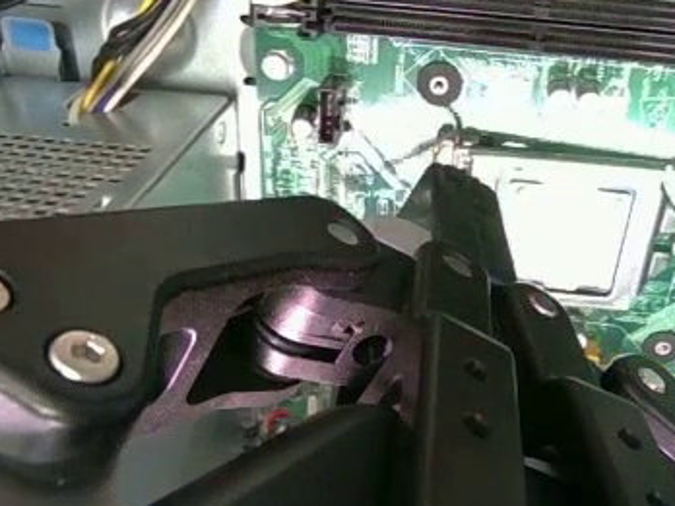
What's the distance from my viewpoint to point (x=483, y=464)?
About 77 millimeters from the camera.
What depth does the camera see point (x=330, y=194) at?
I'd estimate 226 millimeters.
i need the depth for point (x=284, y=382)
The depth is 113 millimeters.
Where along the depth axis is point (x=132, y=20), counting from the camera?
Approximately 191 millimeters.
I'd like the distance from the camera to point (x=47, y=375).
69 millimeters.
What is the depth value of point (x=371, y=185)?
Roughly 221 millimeters.
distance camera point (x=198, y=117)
Depth: 211 millimeters.
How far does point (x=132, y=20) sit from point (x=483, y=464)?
Around 153 millimeters.
